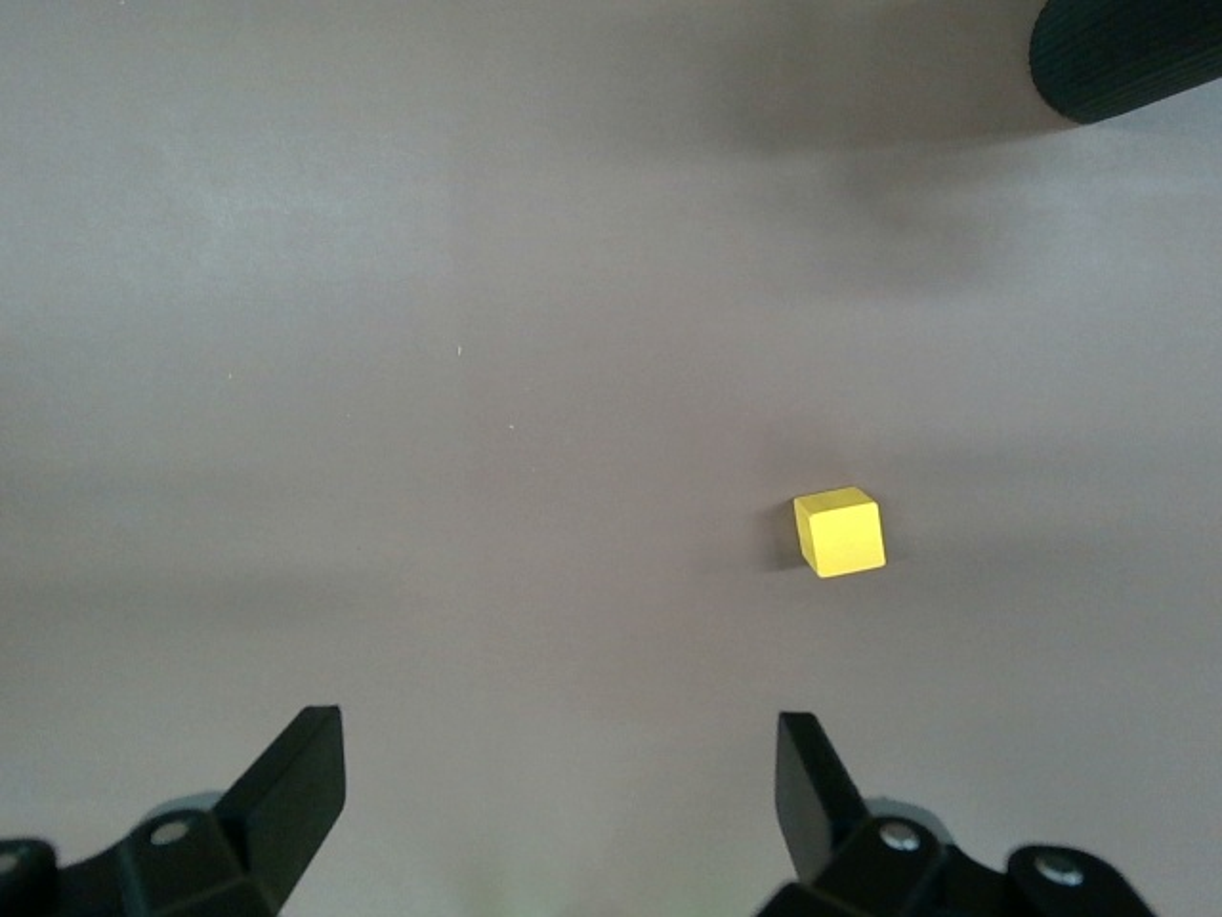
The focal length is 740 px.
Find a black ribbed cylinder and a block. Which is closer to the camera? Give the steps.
Black ribbed cylinder: pixel (1110, 58), depth: about 42.4 cm
Block: pixel (837, 520), depth: about 52.6 cm
Depths: 42.4 < 52.6
Closer: black ribbed cylinder
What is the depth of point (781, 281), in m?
0.534
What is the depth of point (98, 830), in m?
0.637
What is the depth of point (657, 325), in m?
0.541
